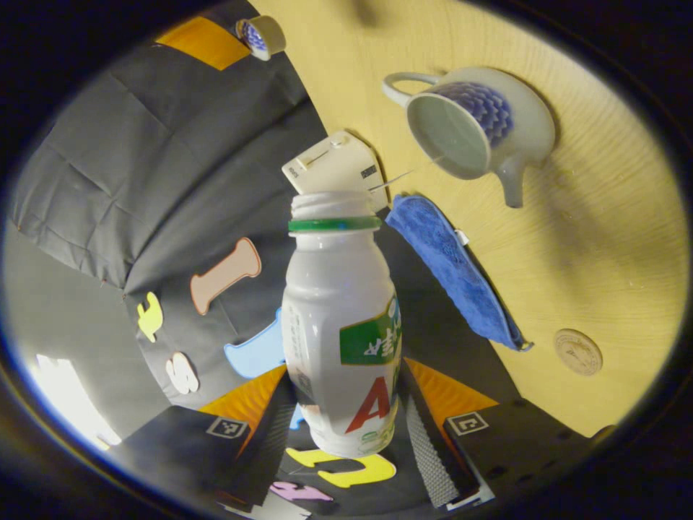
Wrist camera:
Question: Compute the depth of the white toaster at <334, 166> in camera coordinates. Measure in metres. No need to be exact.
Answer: 0.39 m

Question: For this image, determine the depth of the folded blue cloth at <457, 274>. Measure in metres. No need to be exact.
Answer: 0.37 m

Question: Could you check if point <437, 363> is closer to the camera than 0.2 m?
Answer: No

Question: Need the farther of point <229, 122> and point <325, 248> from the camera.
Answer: Point <229, 122>

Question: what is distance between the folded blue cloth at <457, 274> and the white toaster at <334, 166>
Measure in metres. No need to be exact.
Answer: 0.31 m

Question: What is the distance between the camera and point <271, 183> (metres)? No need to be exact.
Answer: 0.56 m

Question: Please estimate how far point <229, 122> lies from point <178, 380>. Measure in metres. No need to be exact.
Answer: 1.07 m

